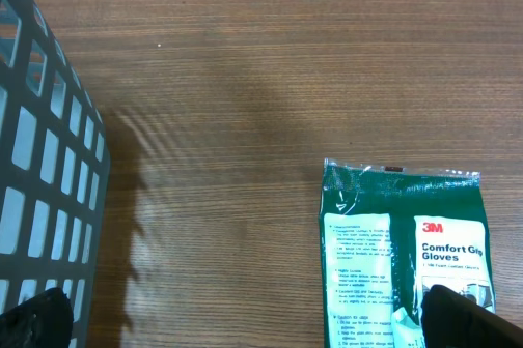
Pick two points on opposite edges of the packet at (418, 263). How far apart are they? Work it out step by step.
Real span ≈ 13.2 cm
Opposite edges: (322, 268), (489, 260)
Span in pixels = √((489 − 322)² + (268 − 260)²) = 167 px
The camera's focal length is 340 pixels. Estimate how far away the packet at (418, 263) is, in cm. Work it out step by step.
Depth = focal length × real span ÷ span in pixels = 340 × 13.2 ÷ 167 = 26.9 cm
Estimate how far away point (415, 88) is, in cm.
31.7
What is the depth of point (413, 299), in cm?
25.3
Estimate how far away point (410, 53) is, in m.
0.328
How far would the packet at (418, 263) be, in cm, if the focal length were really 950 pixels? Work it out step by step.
Depth = focal length × real span ÷ span in pixels = 950 × 13.2 ÷ 167 = 75.1 cm
